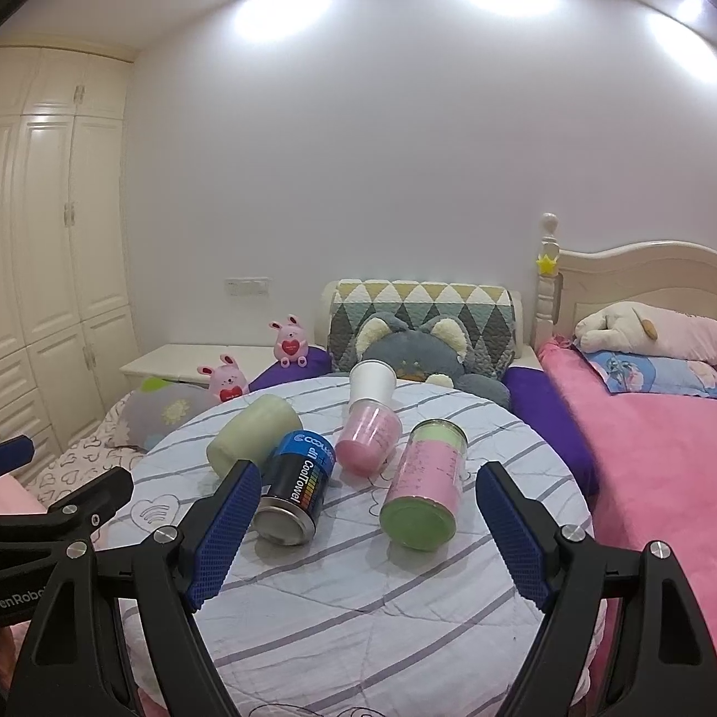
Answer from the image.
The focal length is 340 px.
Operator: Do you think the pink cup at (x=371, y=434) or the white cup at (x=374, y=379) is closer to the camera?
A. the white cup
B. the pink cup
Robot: B.
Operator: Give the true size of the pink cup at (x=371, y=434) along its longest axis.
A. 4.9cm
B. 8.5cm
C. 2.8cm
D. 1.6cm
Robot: B.
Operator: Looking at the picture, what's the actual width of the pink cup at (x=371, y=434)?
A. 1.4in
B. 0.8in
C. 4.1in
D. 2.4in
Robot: D.
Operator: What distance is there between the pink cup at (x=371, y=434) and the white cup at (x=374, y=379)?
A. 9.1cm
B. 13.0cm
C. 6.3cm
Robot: B.
